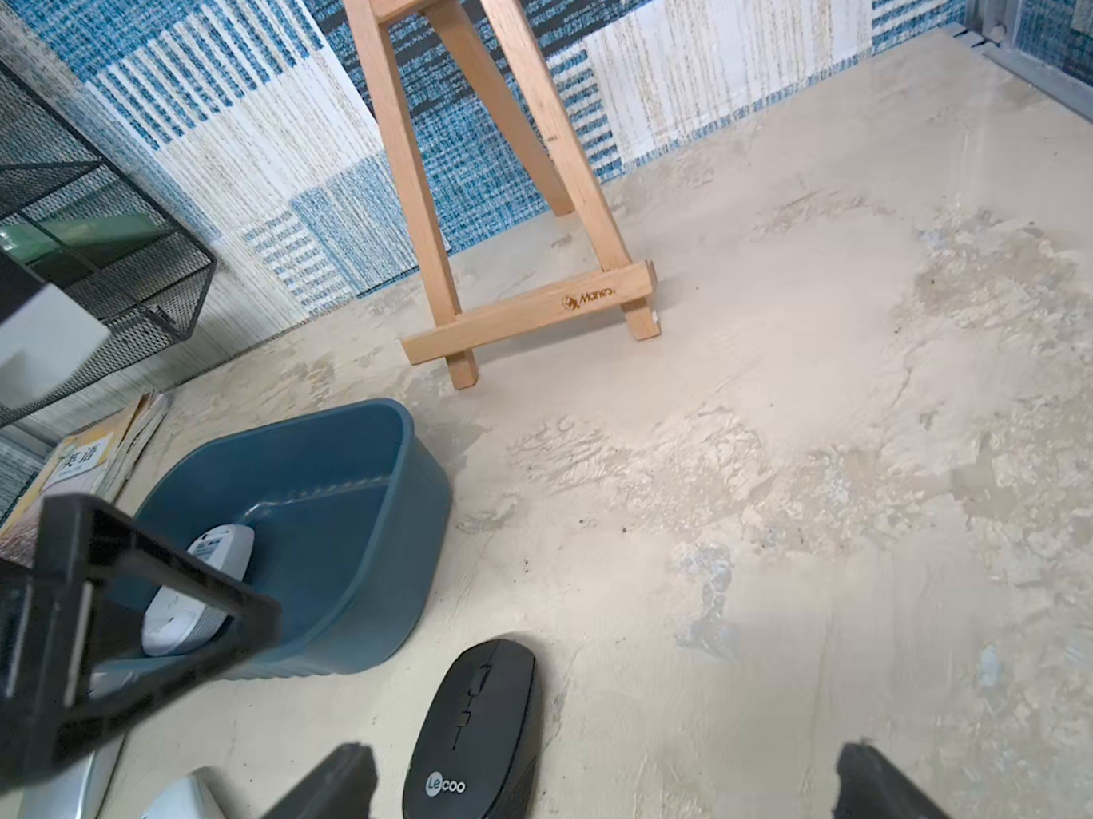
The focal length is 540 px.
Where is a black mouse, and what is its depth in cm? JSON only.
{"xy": [466, 795], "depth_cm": 23.6}
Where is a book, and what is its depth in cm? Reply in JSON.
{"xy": [93, 460], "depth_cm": 61.7}
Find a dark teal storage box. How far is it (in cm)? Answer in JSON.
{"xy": [333, 480], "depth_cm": 42.5}
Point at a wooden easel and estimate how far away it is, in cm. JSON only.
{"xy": [621, 283], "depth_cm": 35.4}
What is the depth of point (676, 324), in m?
0.396
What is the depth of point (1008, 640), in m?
0.219
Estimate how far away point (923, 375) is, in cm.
29.8
